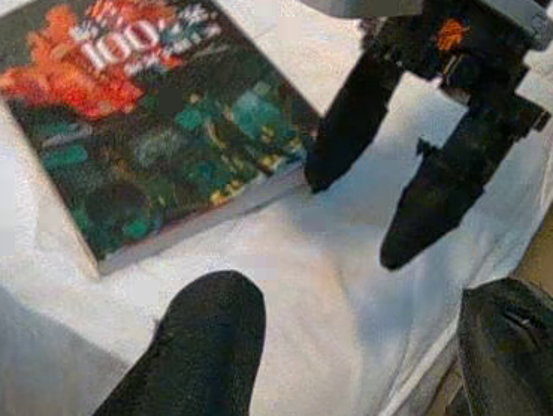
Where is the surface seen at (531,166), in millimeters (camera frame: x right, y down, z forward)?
(177, -28, 418)

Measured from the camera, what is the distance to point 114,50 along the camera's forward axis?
377 millimetres

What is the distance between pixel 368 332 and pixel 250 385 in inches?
9.05

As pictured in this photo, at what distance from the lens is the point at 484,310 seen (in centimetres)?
8.9

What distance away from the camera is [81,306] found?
0.284 m

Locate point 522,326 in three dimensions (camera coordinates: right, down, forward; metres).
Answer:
(0.033, 0.016, 0.079)

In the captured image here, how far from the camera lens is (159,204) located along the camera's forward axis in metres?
0.314

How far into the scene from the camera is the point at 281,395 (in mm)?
274

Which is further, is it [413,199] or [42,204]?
[42,204]

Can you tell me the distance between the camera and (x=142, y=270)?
0.298m

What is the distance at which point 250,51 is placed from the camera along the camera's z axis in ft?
1.237

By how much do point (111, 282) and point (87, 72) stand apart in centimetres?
13.8

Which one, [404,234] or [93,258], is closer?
[404,234]

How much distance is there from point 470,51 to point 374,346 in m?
0.154

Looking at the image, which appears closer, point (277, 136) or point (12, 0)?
point (277, 136)

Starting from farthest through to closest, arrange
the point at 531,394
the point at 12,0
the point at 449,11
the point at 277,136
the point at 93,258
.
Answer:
the point at 12,0 → the point at 277,136 → the point at 93,258 → the point at 449,11 → the point at 531,394

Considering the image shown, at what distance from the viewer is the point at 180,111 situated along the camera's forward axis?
34.9 cm

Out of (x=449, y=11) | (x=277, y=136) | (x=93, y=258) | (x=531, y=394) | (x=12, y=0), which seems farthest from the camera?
(x=12, y=0)

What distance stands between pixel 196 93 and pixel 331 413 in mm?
193

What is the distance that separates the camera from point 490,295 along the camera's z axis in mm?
89

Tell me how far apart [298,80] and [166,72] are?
7.9 cm

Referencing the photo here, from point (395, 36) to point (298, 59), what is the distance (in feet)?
0.531

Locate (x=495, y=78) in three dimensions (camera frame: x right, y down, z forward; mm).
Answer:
(85, -50, 236)
